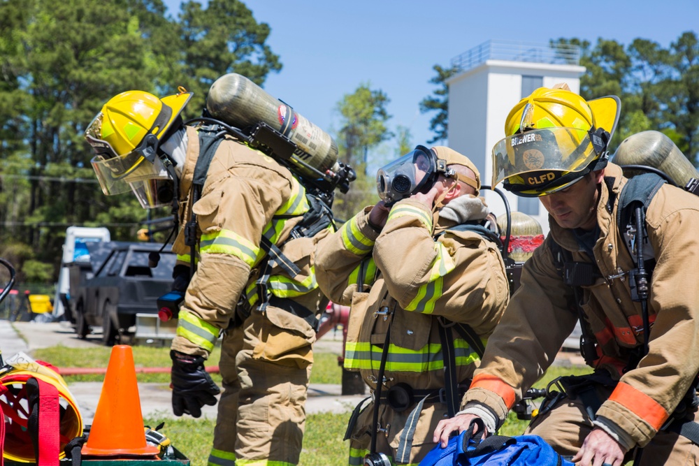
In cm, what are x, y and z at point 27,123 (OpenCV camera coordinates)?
(-1842, -628, 4312)

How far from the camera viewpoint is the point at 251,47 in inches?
1905

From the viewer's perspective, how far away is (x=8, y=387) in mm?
3336

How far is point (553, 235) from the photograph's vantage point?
2.78 m

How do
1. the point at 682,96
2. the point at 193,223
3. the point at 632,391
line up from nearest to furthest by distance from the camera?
the point at 632,391 → the point at 193,223 → the point at 682,96

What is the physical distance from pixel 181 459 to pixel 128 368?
54 centimetres

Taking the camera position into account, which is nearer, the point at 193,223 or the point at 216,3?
the point at 193,223

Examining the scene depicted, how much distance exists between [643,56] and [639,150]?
56.4 m

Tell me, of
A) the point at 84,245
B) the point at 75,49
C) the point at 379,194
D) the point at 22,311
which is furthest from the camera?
the point at 75,49

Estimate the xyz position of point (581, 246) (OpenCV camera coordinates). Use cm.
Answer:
(82, 5, 267)

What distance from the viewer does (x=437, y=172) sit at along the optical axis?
9.98 feet

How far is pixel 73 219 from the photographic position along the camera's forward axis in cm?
4259

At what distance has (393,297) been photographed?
9.17 ft

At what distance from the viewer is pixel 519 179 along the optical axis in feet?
8.50

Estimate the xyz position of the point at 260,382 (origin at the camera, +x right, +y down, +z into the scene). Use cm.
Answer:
(-47, 78, 395)

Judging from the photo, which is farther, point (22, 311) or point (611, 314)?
point (22, 311)

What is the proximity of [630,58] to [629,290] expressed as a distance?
188 feet

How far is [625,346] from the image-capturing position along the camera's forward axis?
8.94 feet

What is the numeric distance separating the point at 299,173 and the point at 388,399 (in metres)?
1.99

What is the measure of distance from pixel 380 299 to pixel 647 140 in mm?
1384

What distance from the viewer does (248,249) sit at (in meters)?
3.85

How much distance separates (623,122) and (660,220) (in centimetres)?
5403

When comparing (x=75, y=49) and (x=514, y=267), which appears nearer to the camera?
(x=514, y=267)
